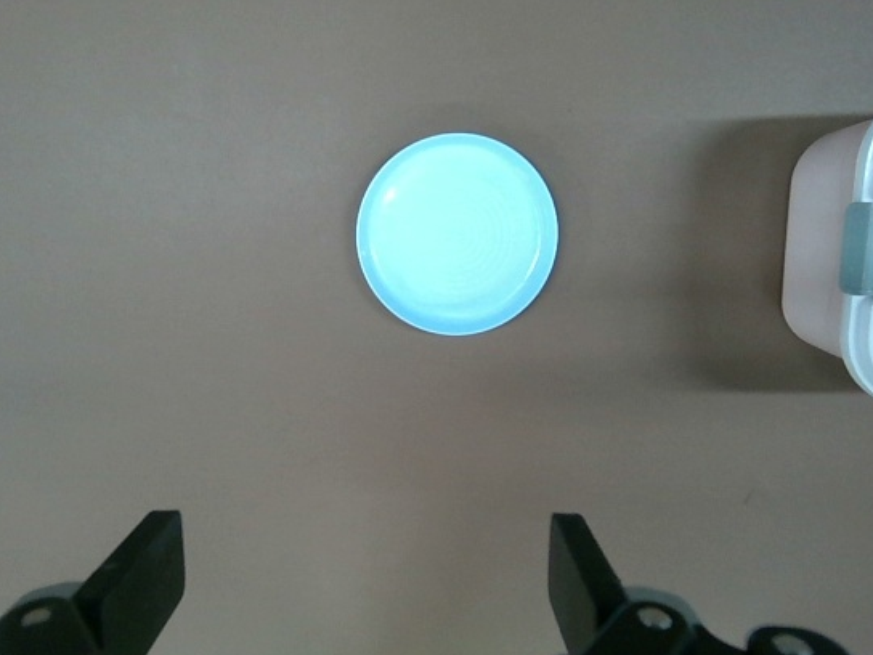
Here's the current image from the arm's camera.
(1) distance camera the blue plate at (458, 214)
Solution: Approx. 58.4 cm
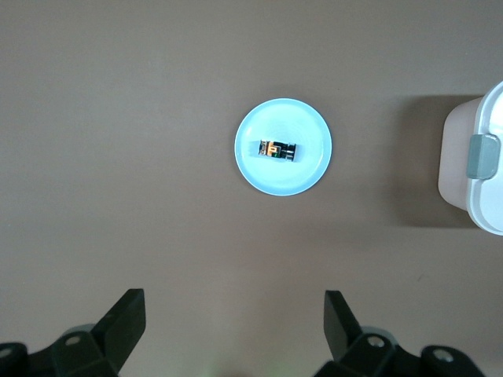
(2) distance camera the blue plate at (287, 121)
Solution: Approx. 58.8 cm
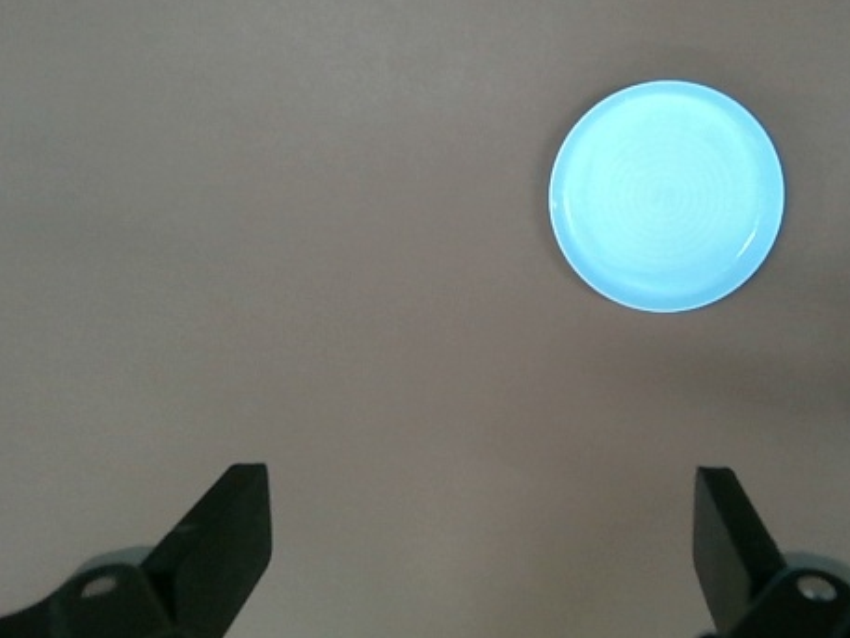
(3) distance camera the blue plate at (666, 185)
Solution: Approx. 58.8 cm
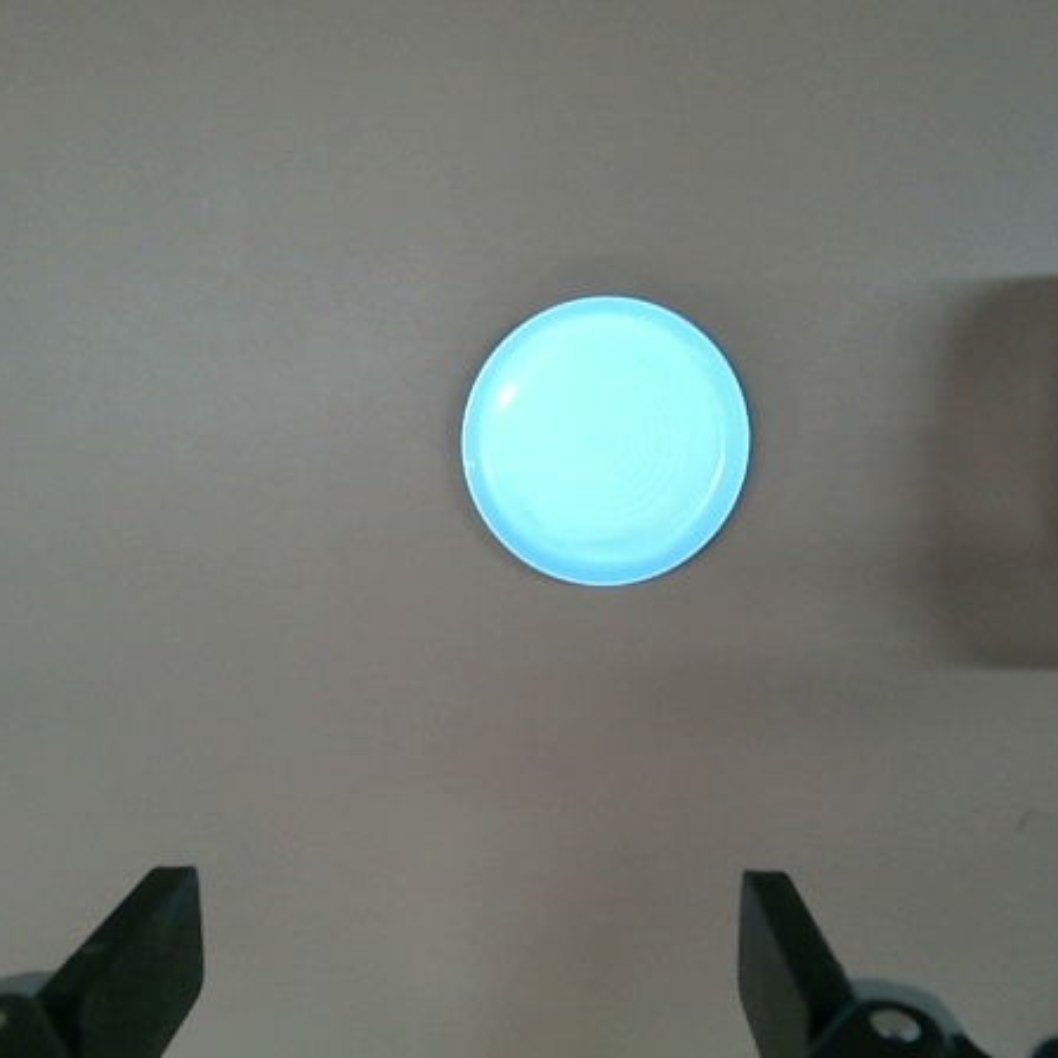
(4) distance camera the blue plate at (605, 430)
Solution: Approx. 60.4 cm
